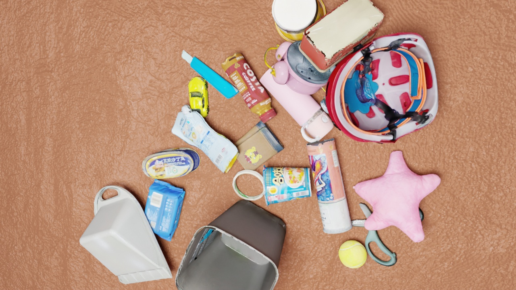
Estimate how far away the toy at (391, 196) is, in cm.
83.6
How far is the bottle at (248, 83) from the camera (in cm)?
88.6
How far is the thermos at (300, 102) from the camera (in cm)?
85.6
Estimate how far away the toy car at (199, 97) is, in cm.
93.5
